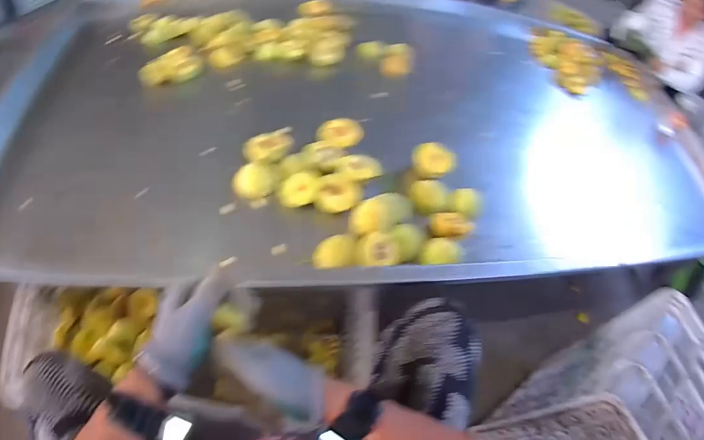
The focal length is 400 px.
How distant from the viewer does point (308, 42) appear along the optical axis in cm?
90.4

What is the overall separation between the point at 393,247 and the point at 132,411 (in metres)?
0.416

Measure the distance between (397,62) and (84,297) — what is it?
932 mm

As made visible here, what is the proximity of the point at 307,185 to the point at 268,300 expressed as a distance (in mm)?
413

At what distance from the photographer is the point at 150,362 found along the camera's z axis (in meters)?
0.340

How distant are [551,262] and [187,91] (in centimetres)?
83.6

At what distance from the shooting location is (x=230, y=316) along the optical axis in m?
0.384

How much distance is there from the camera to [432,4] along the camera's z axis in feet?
5.049

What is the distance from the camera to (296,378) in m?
0.365

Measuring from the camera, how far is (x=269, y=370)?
36.4 centimetres

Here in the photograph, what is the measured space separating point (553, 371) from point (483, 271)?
36.9 centimetres

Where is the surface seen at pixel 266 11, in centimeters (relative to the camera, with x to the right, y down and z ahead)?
(-26.7, -66.6, 111.8)

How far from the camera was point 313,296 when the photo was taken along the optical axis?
90.2 centimetres

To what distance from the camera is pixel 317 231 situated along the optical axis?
0.625 m

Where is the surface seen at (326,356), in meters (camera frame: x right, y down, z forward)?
(-0.057, 0.315, 0.880)

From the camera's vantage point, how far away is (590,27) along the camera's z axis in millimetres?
1485

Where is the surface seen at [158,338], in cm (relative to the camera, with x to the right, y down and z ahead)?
(-19.2, 11.9, 34.9)

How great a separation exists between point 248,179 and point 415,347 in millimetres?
383

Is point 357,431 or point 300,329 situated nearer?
point 357,431
